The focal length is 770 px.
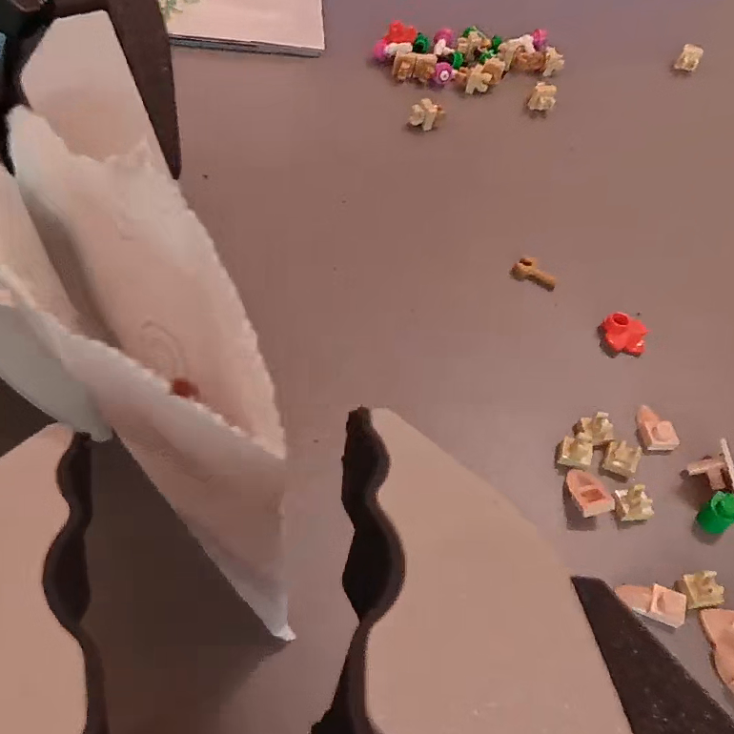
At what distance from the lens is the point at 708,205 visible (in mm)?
320

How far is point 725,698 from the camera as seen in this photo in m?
0.186

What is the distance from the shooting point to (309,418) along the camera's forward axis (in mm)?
216

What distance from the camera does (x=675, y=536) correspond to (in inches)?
8.46

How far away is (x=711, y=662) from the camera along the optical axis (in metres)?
0.192

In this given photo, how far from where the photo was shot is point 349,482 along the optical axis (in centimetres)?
14.7
